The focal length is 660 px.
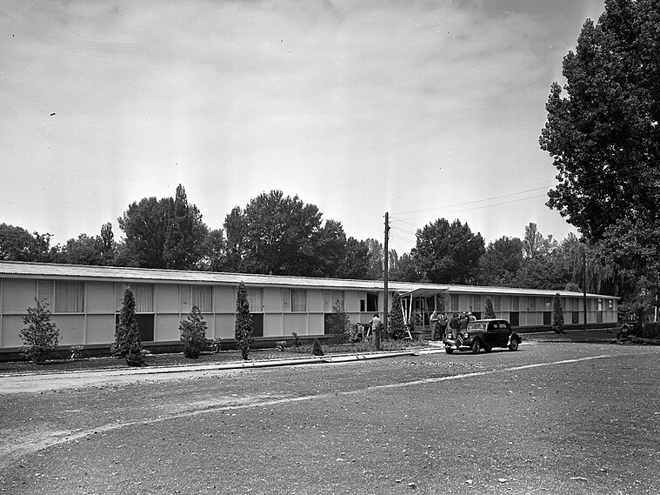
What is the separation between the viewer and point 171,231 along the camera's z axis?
7513 cm

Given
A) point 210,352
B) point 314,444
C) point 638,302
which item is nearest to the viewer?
point 314,444

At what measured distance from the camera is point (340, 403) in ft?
44.9

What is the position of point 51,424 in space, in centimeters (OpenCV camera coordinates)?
(-490, 311, 1162)

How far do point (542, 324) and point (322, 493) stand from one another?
162ft

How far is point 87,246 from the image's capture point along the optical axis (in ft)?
248

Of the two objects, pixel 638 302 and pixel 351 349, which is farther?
pixel 638 302

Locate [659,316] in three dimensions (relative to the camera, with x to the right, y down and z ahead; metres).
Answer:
(25.10, 5.23, 50.43)

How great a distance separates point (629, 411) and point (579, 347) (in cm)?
2209

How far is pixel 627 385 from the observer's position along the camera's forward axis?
52.4 feet

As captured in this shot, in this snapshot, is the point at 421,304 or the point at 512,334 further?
the point at 421,304

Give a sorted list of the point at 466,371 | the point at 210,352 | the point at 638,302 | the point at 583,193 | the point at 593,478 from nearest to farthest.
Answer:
1. the point at 593,478
2. the point at 466,371
3. the point at 210,352
4. the point at 583,193
5. the point at 638,302

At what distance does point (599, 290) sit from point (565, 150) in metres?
28.4

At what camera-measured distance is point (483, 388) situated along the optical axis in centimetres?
1586

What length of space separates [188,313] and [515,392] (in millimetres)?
18401

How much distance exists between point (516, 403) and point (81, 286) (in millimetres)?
19263

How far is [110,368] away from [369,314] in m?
19.6

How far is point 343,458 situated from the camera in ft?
28.5

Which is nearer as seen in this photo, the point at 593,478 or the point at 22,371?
the point at 593,478

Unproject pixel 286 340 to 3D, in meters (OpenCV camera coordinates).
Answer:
(-2.22, 4.76, 33.77)

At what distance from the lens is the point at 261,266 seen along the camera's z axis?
77.4m

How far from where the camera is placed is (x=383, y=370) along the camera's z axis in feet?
69.6

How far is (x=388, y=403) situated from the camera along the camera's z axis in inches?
535
